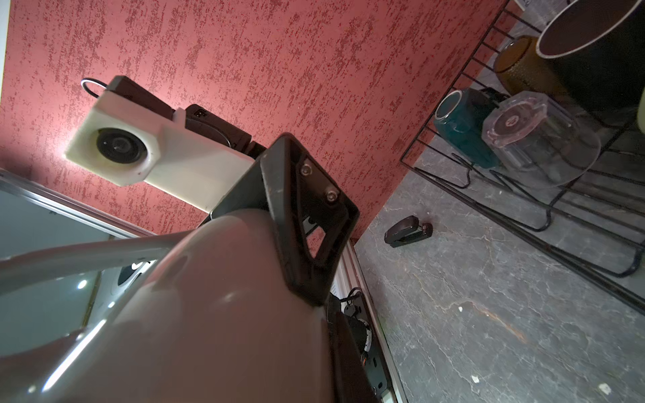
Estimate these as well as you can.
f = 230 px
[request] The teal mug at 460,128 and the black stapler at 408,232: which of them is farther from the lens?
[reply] The black stapler.
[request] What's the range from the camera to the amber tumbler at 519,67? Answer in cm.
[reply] 30.9 centimetres.
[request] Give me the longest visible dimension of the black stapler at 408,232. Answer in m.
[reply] 0.103 metres.
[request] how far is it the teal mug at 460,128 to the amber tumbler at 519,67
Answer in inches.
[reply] 4.0 inches.
